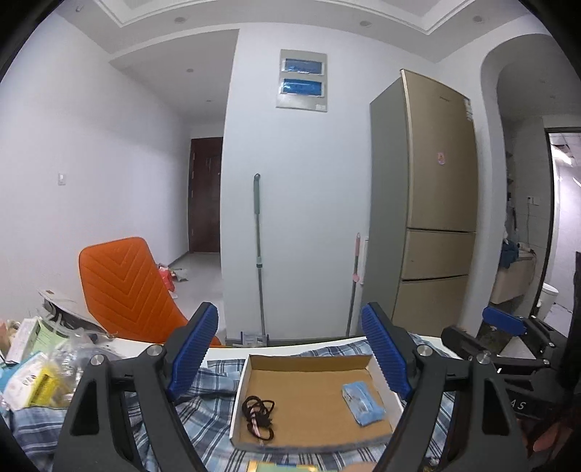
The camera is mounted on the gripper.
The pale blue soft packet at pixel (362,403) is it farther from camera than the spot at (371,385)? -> No
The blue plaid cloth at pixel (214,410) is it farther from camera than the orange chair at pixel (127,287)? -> No
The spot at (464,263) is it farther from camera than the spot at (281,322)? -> No
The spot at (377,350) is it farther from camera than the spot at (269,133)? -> No
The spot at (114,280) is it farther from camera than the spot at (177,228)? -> No
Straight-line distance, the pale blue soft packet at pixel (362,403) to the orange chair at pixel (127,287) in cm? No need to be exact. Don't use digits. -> Eighty-five centimetres
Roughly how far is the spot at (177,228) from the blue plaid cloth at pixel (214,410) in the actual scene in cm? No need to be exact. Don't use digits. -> Three hundred sixty-two centimetres
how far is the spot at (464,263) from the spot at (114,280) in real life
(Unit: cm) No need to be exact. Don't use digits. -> One hundred sixty-seven centimetres
